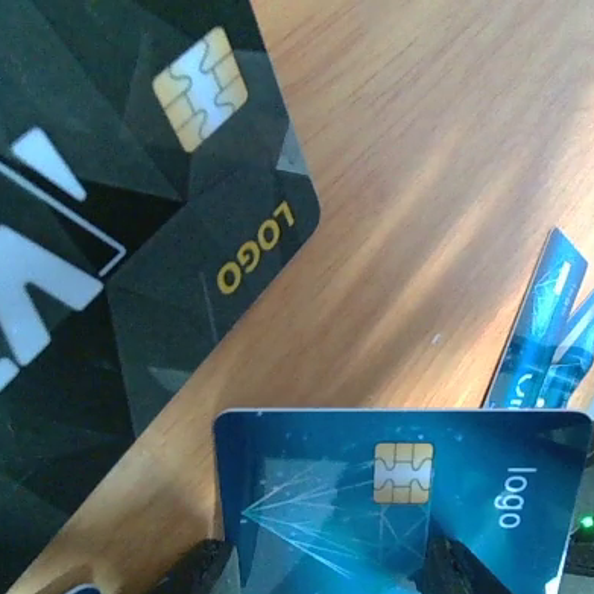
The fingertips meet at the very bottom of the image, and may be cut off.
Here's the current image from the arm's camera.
Before grasping the rectangular credit card @ (336, 494), what lateral and vertical alignment move is needed?

Right by 1 mm and up by 12 mm.

Where along the depth axis is the rectangular credit card @ (336, 494), counting from the camera?
Options: 44 mm | 199 mm | 94 mm

94 mm

